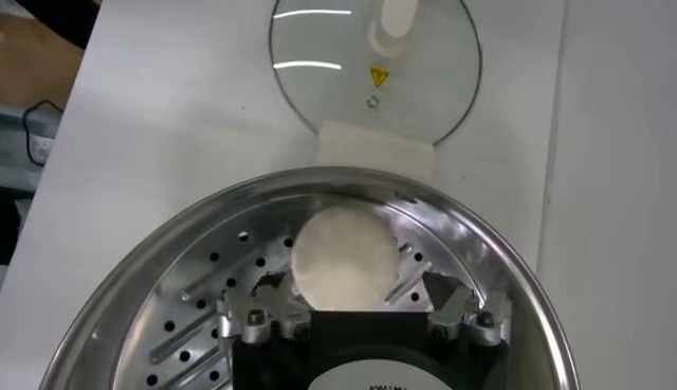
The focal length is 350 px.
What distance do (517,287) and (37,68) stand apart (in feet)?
4.240

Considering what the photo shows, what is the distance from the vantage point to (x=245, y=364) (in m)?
0.135

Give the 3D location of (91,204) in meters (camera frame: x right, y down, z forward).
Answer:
(-0.274, 0.008, 0.375)

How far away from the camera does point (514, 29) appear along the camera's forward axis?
0.497 m

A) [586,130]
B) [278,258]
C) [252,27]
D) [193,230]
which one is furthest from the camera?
[586,130]

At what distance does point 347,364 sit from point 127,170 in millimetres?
366

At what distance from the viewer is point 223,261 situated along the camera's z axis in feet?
0.829

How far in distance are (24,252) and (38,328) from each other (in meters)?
0.079

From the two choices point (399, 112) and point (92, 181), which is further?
point (399, 112)

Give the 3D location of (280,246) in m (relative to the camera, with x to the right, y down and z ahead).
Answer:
(-0.047, 0.037, 0.261)

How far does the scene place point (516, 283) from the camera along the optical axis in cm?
21.1

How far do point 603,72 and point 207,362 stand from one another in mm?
633

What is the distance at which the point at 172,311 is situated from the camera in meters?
0.242

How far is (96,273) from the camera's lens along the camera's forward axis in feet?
1.202

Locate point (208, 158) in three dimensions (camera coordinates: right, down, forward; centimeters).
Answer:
(-15.6, -4.4, 40.3)

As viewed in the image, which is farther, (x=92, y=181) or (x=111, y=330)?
(x=92, y=181)

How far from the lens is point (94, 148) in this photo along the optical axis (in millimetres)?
383

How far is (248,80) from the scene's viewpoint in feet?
1.387

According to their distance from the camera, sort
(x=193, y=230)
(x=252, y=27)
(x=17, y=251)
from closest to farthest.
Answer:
(x=193, y=230) → (x=17, y=251) → (x=252, y=27)

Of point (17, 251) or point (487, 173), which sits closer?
point (17, 251)

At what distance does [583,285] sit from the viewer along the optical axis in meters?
0.460

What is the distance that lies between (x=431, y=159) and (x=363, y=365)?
0.350m

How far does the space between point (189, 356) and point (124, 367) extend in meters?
0.040
